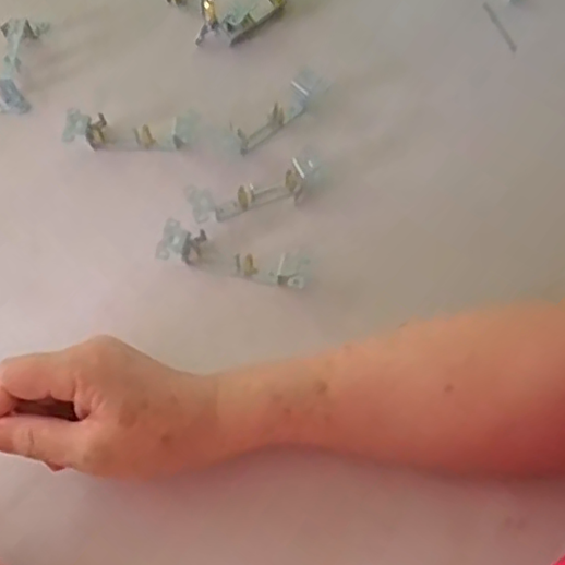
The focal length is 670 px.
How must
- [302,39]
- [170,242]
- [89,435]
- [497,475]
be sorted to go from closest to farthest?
[89,435], [497,475], [170,242], [302,39]

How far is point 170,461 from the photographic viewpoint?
36.9 cm

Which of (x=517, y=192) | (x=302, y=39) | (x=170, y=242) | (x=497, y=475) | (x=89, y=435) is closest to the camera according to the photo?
(x=89, y=435)

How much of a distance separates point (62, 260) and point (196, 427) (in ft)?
0.62

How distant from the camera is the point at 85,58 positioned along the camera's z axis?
22.36 inches

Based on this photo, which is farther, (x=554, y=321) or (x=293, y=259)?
(x=293, y=259)

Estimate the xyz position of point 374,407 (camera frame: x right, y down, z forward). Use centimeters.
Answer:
(5.1, 7.0, 38.7)

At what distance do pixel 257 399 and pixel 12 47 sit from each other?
389 millimetres

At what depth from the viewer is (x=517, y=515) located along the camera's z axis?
41.0 centimetres

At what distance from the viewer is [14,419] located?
361 mm

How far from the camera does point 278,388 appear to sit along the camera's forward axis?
383 mm

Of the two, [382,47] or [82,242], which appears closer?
[82,242]

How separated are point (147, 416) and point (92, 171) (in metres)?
0.24

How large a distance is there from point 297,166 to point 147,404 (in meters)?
0.22

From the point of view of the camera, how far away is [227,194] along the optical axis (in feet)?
1.65

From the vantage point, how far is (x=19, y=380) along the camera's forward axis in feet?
1.17

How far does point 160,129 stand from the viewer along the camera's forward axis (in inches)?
20.39

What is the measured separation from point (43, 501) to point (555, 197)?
0.42 meters

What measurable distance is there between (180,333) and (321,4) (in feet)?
1.14

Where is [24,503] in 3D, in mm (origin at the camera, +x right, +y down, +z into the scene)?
(-152, 130, 387)

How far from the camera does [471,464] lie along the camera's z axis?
0.41 meters

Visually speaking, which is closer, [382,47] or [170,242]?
[170,242]

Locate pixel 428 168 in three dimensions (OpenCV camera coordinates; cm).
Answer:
(11.5, -9.1, 54.4)
